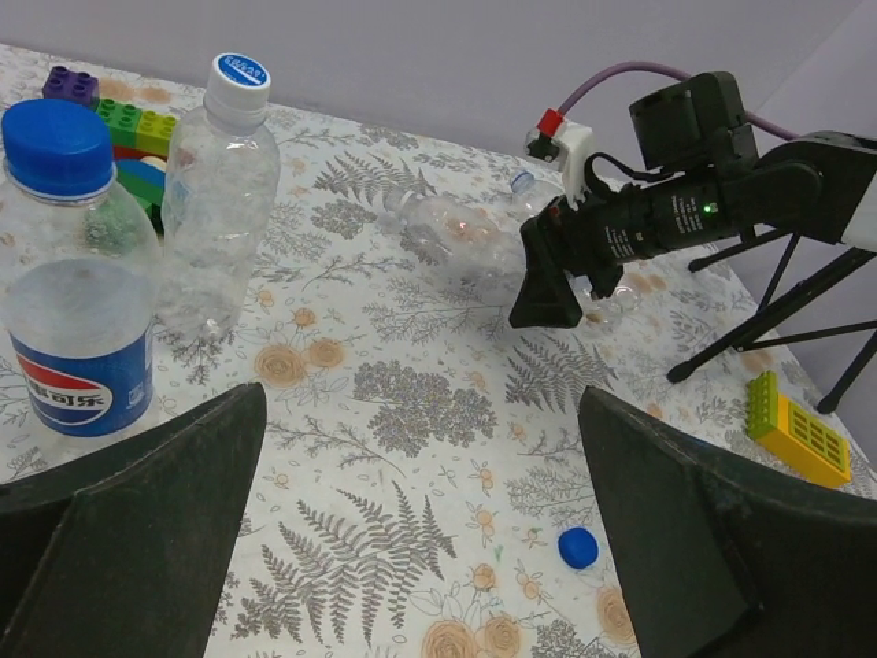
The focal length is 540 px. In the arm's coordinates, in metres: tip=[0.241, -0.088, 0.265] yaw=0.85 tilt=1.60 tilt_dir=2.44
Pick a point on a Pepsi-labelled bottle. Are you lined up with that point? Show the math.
Pepsi-labelled bottle: pixel (80, 252)
Going straight down, the gripper lands at: (262, 614)
Gap right in the image ~ -0.116 m
Gap up in the image ~ 0.065 m
Image right, in the arm's axes = (cos(yaw), sin(yaw)) = (cos(0.85), sin(0.85)) = (0.660, 0.751)
Image up, in the arm's axes = (-sin(yaw), cos(yaw)) = (-0.751, 0.660)
Move = gap right * image right + gap up * image up = -0.116 * (0.660, 0.751) + 0.065 * (-0.751, 0.660) = (-0.125, -0.044) m
Target = tip + move = (0.241, -0.088) + (-0.125, -0.044) = (0.116, -0.132) m
Distance to move = sqrt((-0.125)**2 + (-0.044)**2) = 0.133 m
Lined up (within 0.02 m)? 0.133 >= 0.02, so no
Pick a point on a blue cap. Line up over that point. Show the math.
Blue cap: pixel (59, 143)
Going straight down, the gripper lands at: (262, 614)
Gap right in the image ~ -0.122 m
Gap up in the image ~ 0.071 m
Image right, in the arm's axes = (cos(yaw), sin(yaw)) = (cos(0.85), sin(0.85)) = (0.660, 0.751)
Image up, in the arm's axes = (-sin(yaw), cos(yaw)) = (-0.751, 0.660)
Move = gap right * image right + gap up * image up = -0.122 * (0.660, 0.751) + 0.071 * (-0.751, 0.660) = (-0.134, -0.045) m
Target = tip + move = (0.241, -0.088) + (-0.134, -0.045) = (0.107, -0.133) m
Distance to move = sqrt((-0.134)**2 + (-0.045)**2) = 0.141 m
Lined up already (within 0.02 m)? 0.141 >= 0.02, so no
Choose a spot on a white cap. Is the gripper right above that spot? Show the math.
White cap: pixel (239, 82)
Going straight down, the gripper lands at: (262, 614)
Gap right in the image ~ -0.091 m
Gap up in the image ~ 0.185 m
Image right, in the arm's axes = (cos(yaw), sin(yaw)) = (cos(0.85), sin(0.85)) = (0.660, 0.751)
Image up, in the arm's axes = (-sin(yaw), cos(yaw)) = (-0.751, 0.660)
Move = gap right * image right + gap up * image up = -0.091 * (0.660, 0.751) + 0.185 * (-0.751, 0.660) = (-0.199, 0.054) m
Target = tip + move = (0.241, -0.088) + (-0.199, 0.054) = (0.042, -0.034) m
Distance to move = sqrt((-0.199)**2 + 0.054**2) = 0.206 m
Lined up (within 0.02 m)? 0.206 >= 0.02, so no
